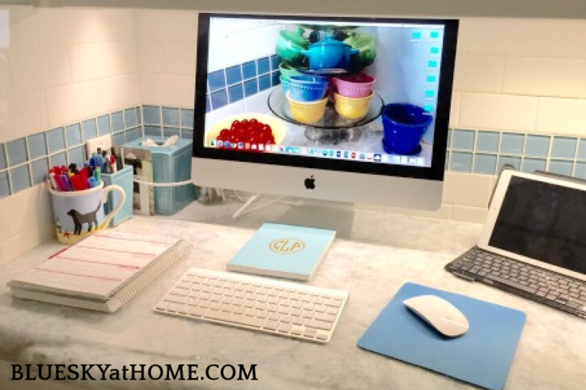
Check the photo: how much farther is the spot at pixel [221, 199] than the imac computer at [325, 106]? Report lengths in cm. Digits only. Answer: 27
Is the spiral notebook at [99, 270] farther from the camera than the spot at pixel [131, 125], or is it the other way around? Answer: spot at pixel [131, 125]
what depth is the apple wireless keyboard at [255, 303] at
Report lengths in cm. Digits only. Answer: 144
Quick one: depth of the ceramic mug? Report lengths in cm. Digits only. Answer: 165
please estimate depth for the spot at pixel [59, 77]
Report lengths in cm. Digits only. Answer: 167
